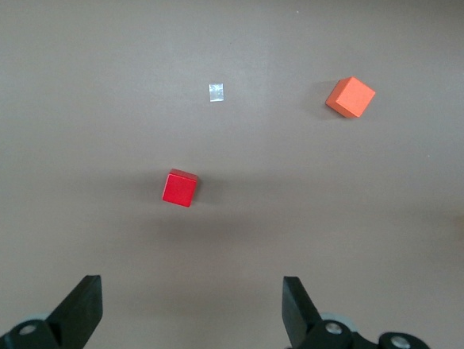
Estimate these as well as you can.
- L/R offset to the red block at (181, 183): Left by 4 centimetres
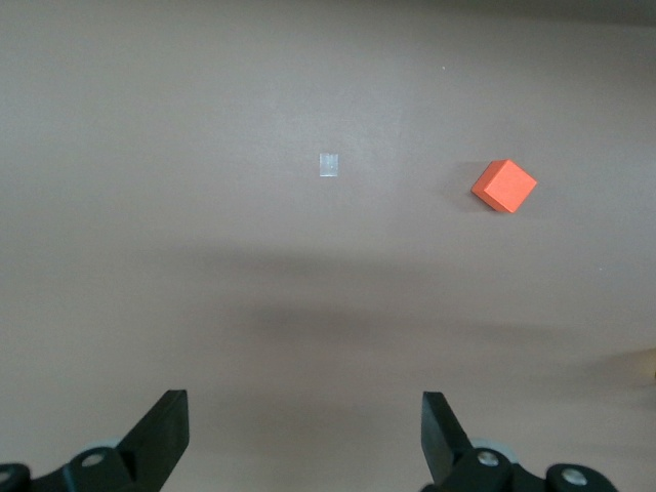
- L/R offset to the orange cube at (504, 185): Right by 23 centimetres
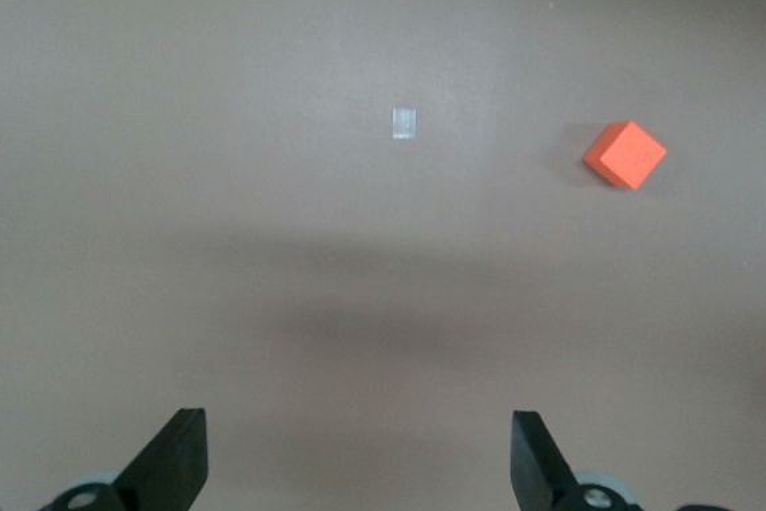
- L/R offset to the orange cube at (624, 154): Right by 24 centimetres
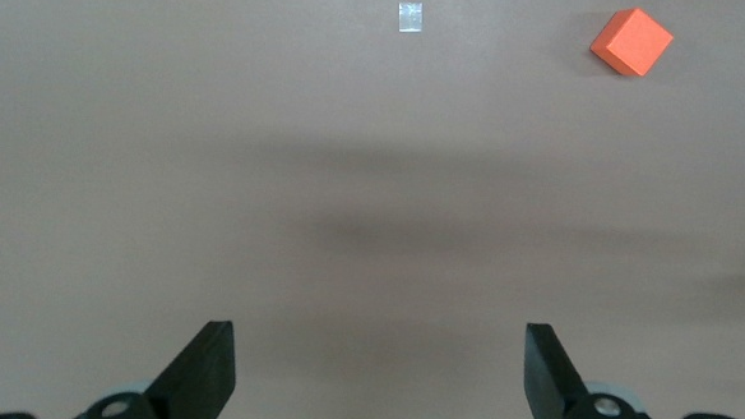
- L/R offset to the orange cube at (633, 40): Right by 23 centimetres
